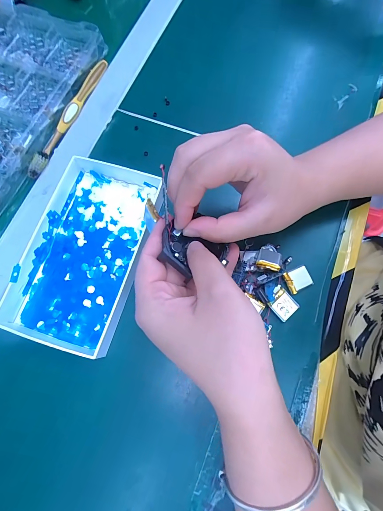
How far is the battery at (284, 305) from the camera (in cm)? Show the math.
Edges: (274, 293), (293, 314)
Actual size across the line of sight ≈ 2.6 cm
Apparent size = √((293 − 274)² + (314 − 293)²) = 28 px
Focal length ≈ 270 px
Depth = focal length × actual size ÷ apparent size = 270 × 2.6 ÷ 28 = 25.1 cm
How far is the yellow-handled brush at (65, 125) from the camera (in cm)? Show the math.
Edges: (104, 59), (29, 177)
Actual size across the line of sight ≈ 16.4 cm
Apparent size = √((104 − 29)² + (177 − 59)²) = 140 px
Depth = focal length × actual size ÷ apparent size = 270 × 16.4 ÷ 140 = 31.6 cm
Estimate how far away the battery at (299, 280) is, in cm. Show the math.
Edges: (286, 285), (309, 274)
Actual size across the line of sight ≈ 2.4 cm
Apparent size = √((309 − 286)² + (285 − 274)²) = 25 px
Depth = focal length × actual size ÷ apparent size = 270 × 2.4 ÷ 25 = 25.9 cm
